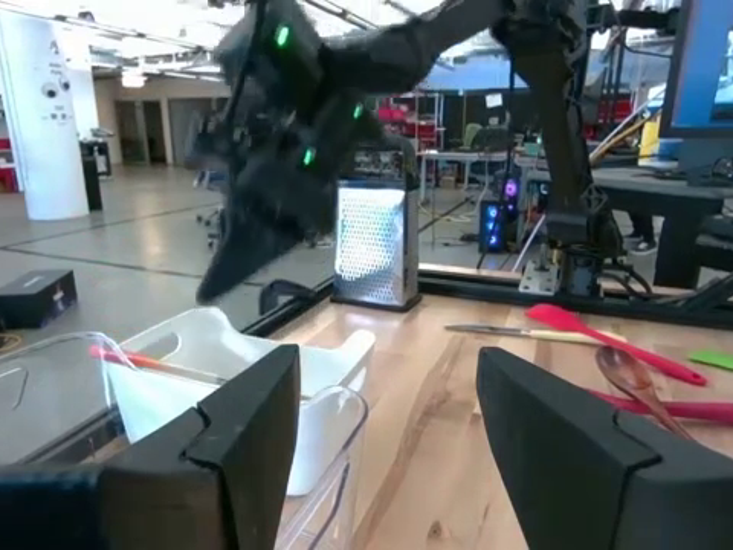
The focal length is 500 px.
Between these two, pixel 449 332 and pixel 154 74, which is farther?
pixel 154 74

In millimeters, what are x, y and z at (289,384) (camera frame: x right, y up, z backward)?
(-14, -20, -90)

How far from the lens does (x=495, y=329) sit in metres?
0.50

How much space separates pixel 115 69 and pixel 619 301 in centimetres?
533.9

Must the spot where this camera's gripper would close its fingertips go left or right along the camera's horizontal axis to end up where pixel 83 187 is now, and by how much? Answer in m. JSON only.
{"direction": "left", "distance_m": 2.564}

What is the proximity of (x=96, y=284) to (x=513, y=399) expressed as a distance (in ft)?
11.23

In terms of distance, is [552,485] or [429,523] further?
[429,523]

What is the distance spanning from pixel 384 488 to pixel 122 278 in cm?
323.5

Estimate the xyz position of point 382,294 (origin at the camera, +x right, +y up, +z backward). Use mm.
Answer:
(19, -23, -598)

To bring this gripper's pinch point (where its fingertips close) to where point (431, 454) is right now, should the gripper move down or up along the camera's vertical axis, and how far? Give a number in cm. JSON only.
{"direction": "down", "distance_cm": 10.3}

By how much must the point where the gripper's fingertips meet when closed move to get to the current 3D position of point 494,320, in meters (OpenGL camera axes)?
(0.127, -0.027, -0.412)

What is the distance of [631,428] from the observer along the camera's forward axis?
2.75 inches

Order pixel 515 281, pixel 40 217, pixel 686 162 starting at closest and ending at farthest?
1. pixel 515 281
2. pixel 686 162
3. pixel 40 217

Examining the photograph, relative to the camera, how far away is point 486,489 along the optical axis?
1.008 feet

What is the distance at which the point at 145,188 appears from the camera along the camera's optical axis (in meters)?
5.16

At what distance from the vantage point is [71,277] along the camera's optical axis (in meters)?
2.91

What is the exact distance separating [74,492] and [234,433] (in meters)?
0.03

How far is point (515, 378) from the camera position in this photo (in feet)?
0.29

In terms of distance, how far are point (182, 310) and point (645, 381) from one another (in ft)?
8.35

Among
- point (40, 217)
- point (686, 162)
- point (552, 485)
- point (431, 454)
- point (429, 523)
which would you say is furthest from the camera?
point (40, 217)

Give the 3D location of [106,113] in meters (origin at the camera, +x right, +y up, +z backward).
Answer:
(-2.581, 1.596, -4.779)

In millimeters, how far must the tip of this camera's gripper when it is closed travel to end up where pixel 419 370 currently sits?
336

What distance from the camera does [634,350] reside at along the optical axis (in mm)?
438

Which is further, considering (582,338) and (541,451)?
(582,338)

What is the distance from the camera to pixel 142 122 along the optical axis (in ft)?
15.81

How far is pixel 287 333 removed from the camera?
517 mm

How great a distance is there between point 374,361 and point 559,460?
389mm
